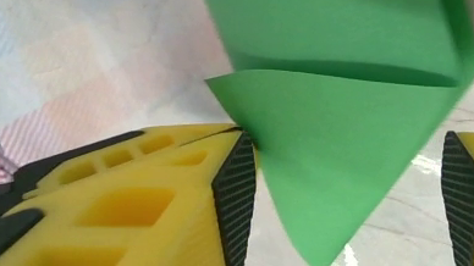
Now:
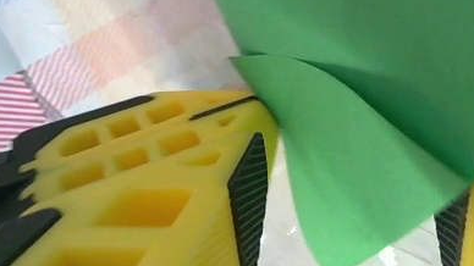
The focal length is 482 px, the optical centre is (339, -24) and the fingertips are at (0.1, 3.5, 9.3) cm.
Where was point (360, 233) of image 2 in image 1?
[351, 197]
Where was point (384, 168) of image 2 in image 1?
[367, 123]
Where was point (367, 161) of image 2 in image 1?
[346, 132]
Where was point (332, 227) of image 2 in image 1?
[317, 210]
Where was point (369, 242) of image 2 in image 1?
[361, 200]
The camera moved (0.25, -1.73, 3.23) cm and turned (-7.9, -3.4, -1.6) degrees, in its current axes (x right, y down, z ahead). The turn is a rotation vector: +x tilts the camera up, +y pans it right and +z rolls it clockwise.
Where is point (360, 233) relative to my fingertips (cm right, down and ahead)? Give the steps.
Same point in image 1: (351, 197)
Lens distortion: small
Corrected for the turn = (351, 197) rotated by (7.9, 3.4, 1.6) degrees = (373, 122)
Shift in y = 122 − 233 = -111 px
Pixels from centre = 122 − (-24) = 146 px
Depth = (focal length × move down − pixels from centre × move ahead) / shift = (482 × (-1.73) − 146 × 3.23) / (-111) = (-833.86 − 471.58) / (-111) = -1305.44 / (-111) = 11.8 cm
Right of the camera = (x − centre x) × depth / focal length = (360 − 339) × 11.8 / 482 = 0.5 cm
Down from the camera = (y − centre y) × depth / focal length = (233 − (-24)) × 11.8 / 482 = 6.3 cm
From the fingertips = (right, down, depth) − fingertips = (0.5, 6.3, 11.8) − (0.1, 3.5, 9.3) = (0.4, 2.8, 2.5) cm
Between the fingers? no
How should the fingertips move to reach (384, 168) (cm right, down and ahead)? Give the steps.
Same point in image 1: (367, 123)
Lens distortion: small
Corrected for the turn = (367, 123) rotated by (7.9, 3.4, 1.6) degrees = (391, 54)
Shift in y = 54 − 168 = -114 px
Pixels from centre = 54 − (-24) = 78 px
Depth = (focal length × move down − pixels from centre × move ahead) / shift = (482 × (-1.73) − 78 × 3.23) / (-114) = (-833.86 − 251.94) / (-114) = -1085.8 / (-114) = 9.5 cm
Right of the camera = (x − centre x) × depth / focal length = (384 − 339) × 9.5 / 482 = 0.9 cm
Down from the camera = (y − centre y) × depth / focal length = (168 − (-24)) × 9.5 / 482 = 3.8 cm
From the fingertips = (right, down, depth) − fingertips = (0.9, 3.8, 9.5) − (0.1, 3.5, 9.3) = (0.8, 0.3, 0.2) cm
Between the fingers? yes
